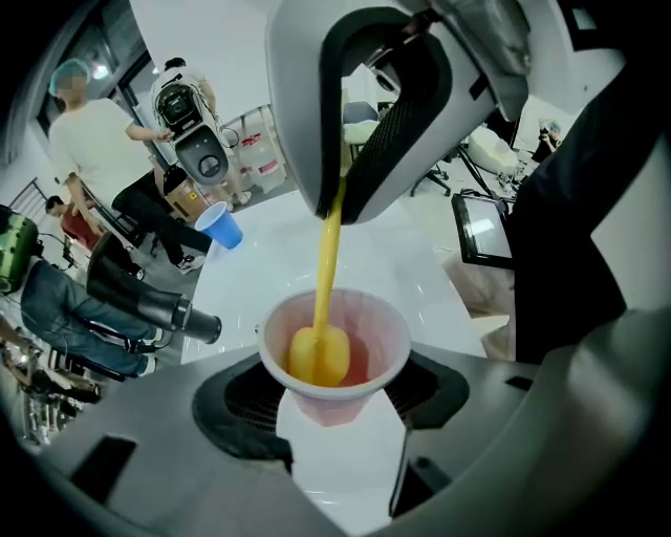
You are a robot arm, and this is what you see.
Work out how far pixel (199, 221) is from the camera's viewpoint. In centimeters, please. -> ~24.9 centimeters
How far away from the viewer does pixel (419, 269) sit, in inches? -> ~8.2 inches
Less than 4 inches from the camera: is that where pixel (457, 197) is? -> no
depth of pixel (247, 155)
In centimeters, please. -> ~124.9 centimeters
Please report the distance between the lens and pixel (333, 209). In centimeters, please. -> ~7.4 centimeters
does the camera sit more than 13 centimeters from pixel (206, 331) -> yes
